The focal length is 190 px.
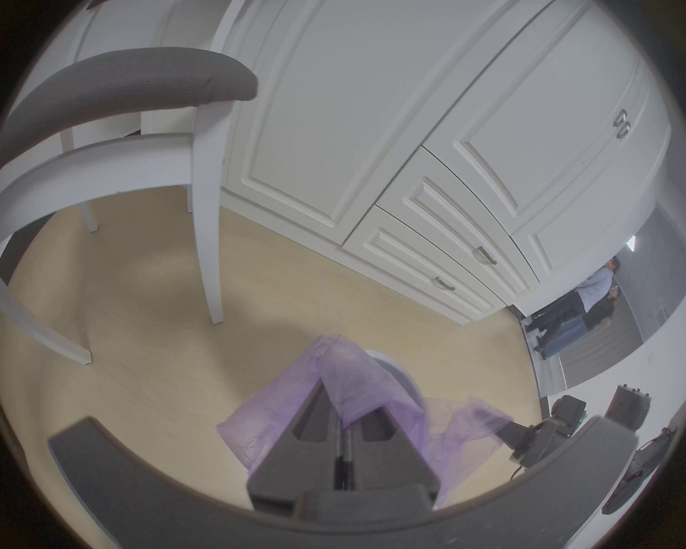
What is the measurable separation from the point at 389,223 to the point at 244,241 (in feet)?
1.416

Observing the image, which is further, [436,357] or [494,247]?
[436,357]

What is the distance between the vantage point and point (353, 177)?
16.42 inches

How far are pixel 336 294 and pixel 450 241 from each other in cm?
38.5

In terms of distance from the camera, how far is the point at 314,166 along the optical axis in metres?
0.408

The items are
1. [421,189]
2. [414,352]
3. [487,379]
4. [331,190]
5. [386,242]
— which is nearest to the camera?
[421,189]

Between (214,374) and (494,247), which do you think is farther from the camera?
(494,247)

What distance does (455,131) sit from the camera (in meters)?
0.292

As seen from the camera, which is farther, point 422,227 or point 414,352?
point 414,352

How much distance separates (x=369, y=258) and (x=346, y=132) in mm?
378

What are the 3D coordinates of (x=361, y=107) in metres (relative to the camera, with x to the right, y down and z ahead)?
(0.039, -0.341, 0.295)

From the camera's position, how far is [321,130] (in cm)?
34.2

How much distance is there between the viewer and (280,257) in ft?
1.821

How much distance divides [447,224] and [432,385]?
544 mm

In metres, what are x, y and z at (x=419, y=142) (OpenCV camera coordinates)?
(0.166, -0.287, 0.328)

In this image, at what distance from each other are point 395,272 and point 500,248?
1.197 feet

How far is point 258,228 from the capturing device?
571 mm

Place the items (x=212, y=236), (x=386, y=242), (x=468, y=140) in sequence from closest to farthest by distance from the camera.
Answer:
(x=212, y=236) < (x=468, y=140) < (x=386, y=242)

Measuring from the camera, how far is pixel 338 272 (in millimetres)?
644

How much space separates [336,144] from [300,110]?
0.364ft

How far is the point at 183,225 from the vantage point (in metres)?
0.432

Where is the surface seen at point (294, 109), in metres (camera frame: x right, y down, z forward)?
(-0.104, -0.357, 0.309)

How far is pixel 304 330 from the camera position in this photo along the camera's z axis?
1.533 feet
